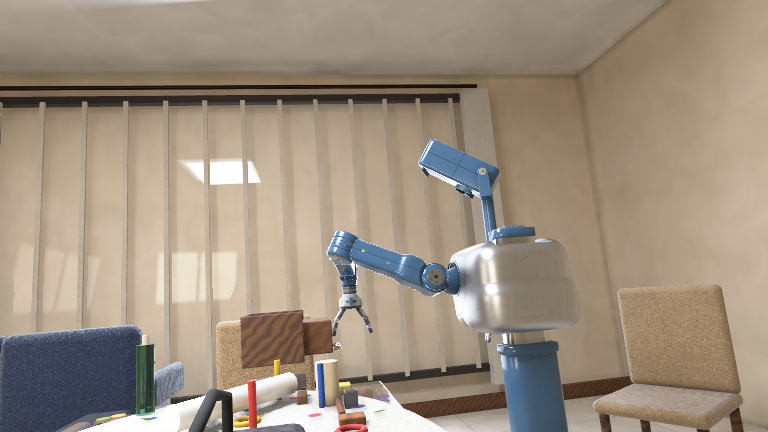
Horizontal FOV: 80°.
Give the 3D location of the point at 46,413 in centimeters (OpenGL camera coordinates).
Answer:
(-164.5, -96.2, -224.4)

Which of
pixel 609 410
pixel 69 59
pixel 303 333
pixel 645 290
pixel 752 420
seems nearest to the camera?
pixel 303 333

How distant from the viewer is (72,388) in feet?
7.477

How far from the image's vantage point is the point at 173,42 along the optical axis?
141.06 inches

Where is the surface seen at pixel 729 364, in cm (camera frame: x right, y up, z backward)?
(156.7, -67.4, -208.8)

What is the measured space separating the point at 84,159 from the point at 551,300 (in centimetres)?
378.6

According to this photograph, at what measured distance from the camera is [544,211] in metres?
4.420

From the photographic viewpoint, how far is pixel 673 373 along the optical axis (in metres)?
2.259

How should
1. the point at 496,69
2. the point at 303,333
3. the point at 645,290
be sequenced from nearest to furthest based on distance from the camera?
the point at 303,333 → the point at 645,290 → the point at 496,69

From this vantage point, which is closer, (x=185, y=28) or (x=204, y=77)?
(x=185, y=28)

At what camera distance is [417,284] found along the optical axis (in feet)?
4.991

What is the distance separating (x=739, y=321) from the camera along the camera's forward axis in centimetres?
309.9

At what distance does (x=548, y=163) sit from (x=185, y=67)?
3.456 meters

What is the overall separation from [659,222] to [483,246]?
3.074 metres

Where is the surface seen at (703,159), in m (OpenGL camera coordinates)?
(2.297, 0.406, -3.311)

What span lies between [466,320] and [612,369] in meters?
3.525

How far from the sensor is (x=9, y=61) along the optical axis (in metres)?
3.663

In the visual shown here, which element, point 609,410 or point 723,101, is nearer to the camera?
point 609,410

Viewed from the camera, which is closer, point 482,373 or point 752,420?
point 752,420

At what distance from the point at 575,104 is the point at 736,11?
1.720 meters

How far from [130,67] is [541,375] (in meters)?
4.043

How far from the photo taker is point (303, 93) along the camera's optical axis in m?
4.238

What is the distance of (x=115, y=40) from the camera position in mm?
3494
